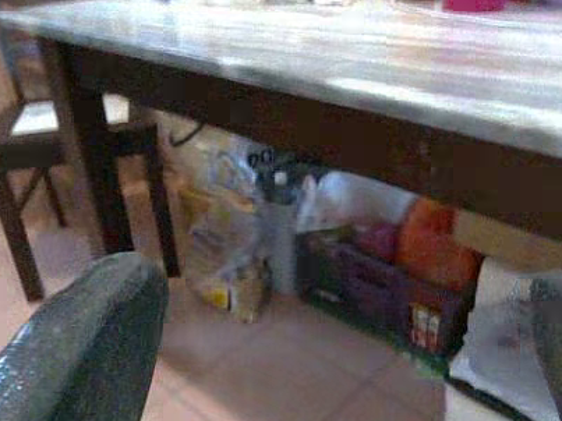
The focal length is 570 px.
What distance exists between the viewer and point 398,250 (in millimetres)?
1151

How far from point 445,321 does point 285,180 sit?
1.530ft

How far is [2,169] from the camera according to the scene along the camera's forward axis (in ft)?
4.04

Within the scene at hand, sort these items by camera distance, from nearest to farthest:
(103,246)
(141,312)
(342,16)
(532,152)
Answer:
(141,312) < (532,152) < (342,16) < (103,246)

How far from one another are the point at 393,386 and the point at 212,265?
19.19 inches

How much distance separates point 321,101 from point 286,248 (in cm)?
79.6

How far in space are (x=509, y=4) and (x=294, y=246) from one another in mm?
685

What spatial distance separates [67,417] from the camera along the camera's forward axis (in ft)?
0.20

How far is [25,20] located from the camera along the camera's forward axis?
2.822 feet

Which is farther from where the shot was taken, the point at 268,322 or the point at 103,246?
the point at 268,322

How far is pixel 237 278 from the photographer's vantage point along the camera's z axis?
4.212 ft

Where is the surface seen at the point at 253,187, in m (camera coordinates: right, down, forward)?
(-0.058, -0.048, 1.217)

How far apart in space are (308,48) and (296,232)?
730mm

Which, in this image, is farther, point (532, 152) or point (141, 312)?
point (532, 152)

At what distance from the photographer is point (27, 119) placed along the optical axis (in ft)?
4.46

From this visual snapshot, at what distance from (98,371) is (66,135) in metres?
0.97

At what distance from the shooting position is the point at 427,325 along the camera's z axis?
3.717 ft

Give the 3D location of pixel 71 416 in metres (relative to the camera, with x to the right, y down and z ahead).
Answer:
(-0.024, 0.023, 0.063)

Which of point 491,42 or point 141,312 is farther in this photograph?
point 491,42

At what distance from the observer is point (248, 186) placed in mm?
1222

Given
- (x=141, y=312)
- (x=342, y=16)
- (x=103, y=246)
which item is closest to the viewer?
(x=141, y=312)

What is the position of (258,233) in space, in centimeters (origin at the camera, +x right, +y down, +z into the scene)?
(-4.7, 5.0, 123.2)

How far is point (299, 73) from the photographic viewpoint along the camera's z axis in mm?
505
